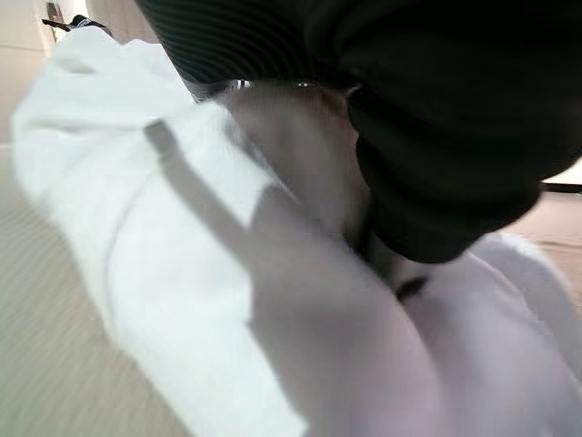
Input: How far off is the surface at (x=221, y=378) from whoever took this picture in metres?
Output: around 0.070 meters
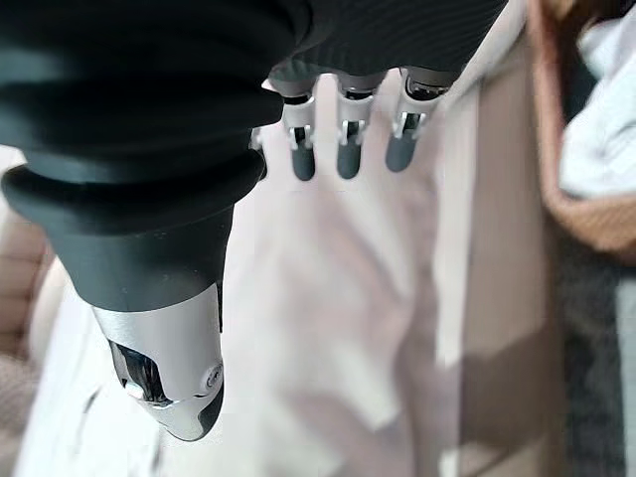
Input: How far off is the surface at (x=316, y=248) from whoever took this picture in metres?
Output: around 0.295 meters
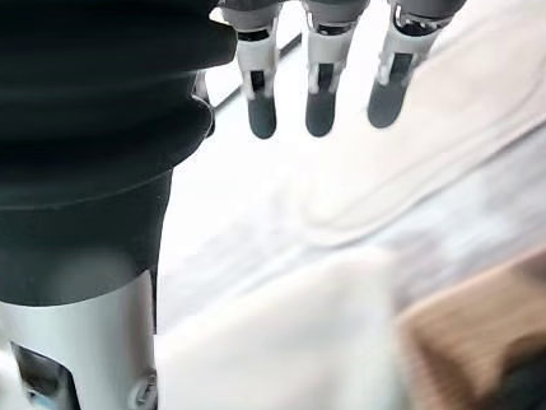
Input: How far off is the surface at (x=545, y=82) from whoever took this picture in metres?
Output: around 0.768 meters
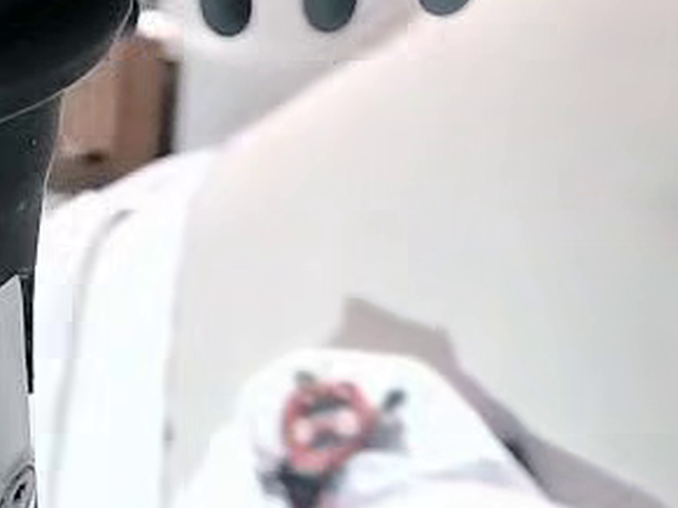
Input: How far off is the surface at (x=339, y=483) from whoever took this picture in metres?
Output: around 0.393 meters
